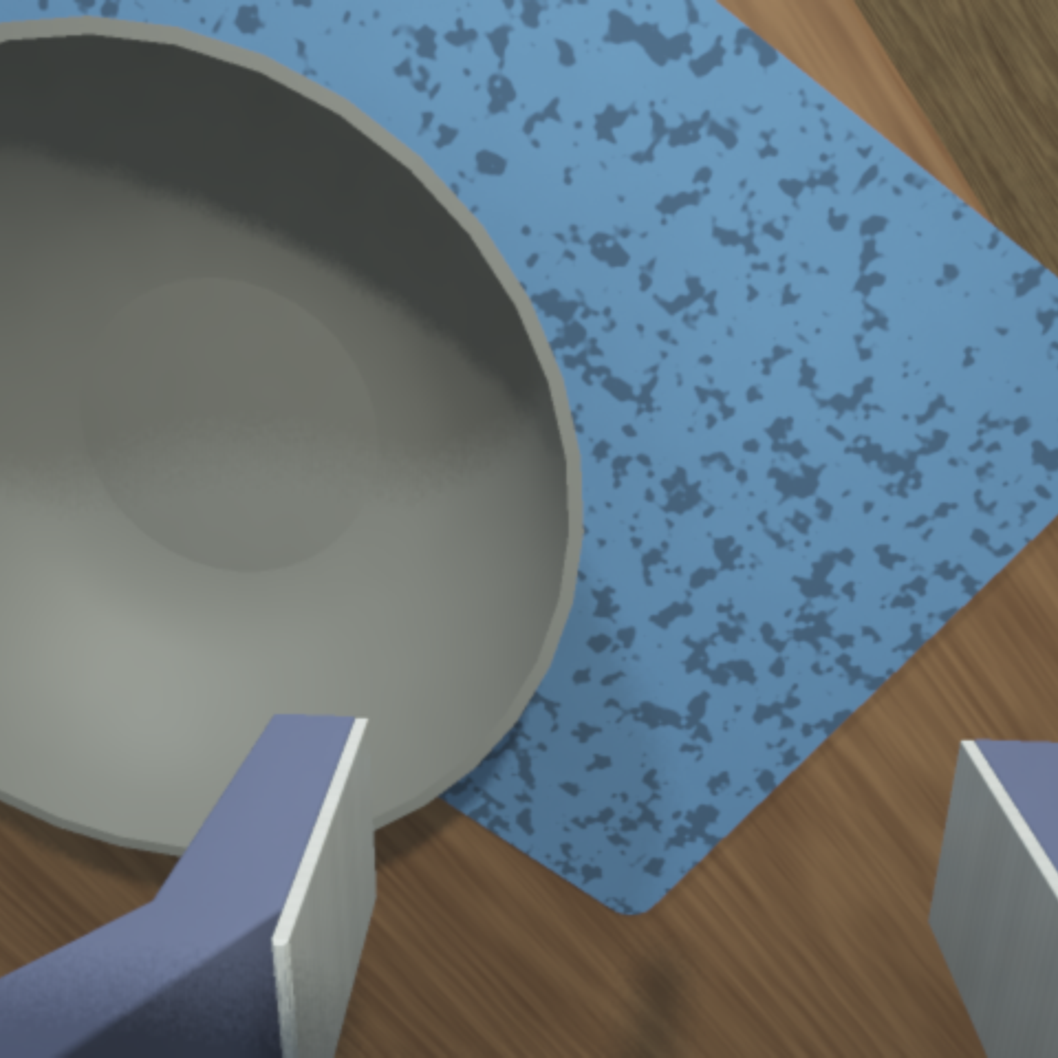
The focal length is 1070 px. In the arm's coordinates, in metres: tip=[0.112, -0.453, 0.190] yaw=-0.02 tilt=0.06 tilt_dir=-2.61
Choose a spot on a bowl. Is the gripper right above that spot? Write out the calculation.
Bowl: pixel (168, 428)
Spot straight below the gripper: (645, 409)
Offset right in the picture ~ -0.122 m
Offset up in the picture ~ -0.008 m
Picture right, in the arm's axes = (cos(yaw), sin(yaw)) = (cos(-0.02), sin(-0.02)) = (1.000, -0.020)
Picture up, in the arm's axes = (-sin(yaw), cos(yaw)) = (0.020, 1.000)
Move = offset right * picture right + offset up * picture up = -0.122 * (1.000, -0.020) + (-0.008) * (0.020, 1.000) = (-0.122, -0.006) m
Target = tip + move = (0.112, -0.453) + (-0.122, -0.006) = (-0.010, -0.459) m
Length of the move = sqrt((-0.122)**2 + (-0.006)**2) = 0.122 m
Lined up (within 0.02 m)? 0.122 >= 0.02, so no
